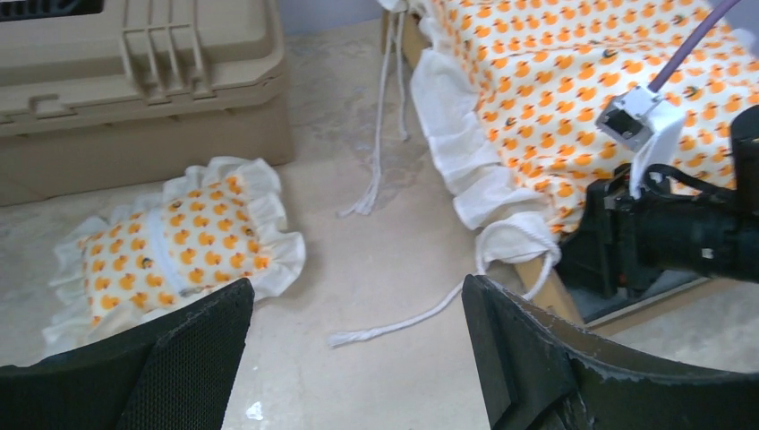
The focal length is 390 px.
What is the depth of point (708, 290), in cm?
38.4
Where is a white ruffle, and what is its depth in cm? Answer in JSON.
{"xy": [70, 333], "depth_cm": 37.2}
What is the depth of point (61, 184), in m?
0.446
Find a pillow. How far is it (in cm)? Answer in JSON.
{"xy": [196, 237], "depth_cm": 39.8}
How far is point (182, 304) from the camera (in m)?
0.394
